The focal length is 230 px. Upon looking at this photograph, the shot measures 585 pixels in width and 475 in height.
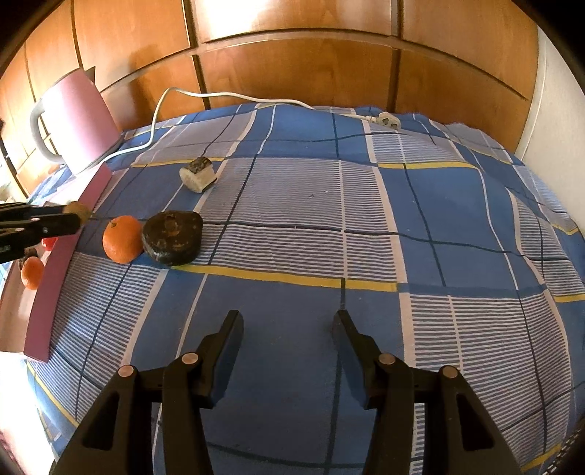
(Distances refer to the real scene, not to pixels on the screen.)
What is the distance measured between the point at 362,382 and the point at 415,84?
0.490 m

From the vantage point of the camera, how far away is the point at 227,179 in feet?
0.722

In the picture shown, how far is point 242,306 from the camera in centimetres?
13.4

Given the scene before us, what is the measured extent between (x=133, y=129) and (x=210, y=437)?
66.6 cm

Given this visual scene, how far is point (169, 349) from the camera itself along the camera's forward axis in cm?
11.5

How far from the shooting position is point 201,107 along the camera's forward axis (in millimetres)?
392

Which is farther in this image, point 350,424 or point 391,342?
point 391,342

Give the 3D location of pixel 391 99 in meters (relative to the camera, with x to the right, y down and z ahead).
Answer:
(0.206, -0.309, 0.331)

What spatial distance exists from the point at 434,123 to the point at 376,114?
13.4 cm

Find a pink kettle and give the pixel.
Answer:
(78, 113)

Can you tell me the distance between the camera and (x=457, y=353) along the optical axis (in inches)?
3.95

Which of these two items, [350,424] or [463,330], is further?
[463,330]

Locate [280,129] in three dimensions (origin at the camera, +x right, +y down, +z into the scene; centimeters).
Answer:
(-1.1, -17.9, 28.4)

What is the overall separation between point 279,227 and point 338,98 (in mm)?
352

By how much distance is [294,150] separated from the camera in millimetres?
247

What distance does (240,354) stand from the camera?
115mm

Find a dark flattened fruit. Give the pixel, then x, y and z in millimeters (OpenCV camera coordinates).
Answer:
(171, 238), at (-82, -12, 143)

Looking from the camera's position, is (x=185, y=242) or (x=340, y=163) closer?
(x=185, y=242)

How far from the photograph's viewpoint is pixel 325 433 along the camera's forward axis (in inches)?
3.33
